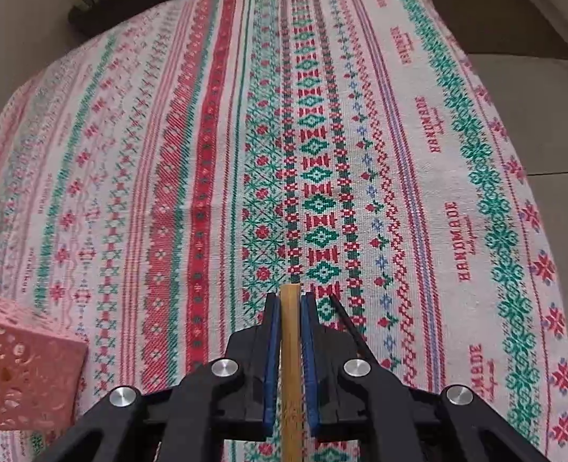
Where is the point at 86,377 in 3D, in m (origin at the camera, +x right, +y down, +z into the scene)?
(-0.128, 0.095, 0.170)

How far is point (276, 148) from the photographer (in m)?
0.19

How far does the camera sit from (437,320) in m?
0.13

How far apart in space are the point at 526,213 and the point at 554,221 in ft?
1.36

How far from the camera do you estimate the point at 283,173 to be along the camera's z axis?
0.597 feet

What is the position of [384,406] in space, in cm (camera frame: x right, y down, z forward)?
(2.2, 3.9, 6.4)

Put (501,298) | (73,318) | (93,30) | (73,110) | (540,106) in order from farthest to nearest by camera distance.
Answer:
(93,30) → (540,106) → (73,110) → (73,318) → (501,298)

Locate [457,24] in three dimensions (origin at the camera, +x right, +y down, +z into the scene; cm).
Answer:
(41.8, -49.7, 59.6)

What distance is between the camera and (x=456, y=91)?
17.0 cm

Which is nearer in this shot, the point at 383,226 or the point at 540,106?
the point at 383,226

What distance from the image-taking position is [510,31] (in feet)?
1.82

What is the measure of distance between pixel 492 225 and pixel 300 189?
10.3 cm

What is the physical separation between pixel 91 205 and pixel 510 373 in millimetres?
280

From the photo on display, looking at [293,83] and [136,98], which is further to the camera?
[136,98]

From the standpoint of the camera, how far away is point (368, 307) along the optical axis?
146 millimetres

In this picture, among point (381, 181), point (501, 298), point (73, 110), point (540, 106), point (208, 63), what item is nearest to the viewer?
point (501, 298)

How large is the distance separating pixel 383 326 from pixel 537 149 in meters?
0.56

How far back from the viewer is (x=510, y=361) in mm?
116

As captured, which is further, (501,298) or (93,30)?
(93,30)

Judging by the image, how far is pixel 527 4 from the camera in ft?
1.86

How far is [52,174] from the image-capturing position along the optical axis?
0.25 metres

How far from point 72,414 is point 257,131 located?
22.5 cm
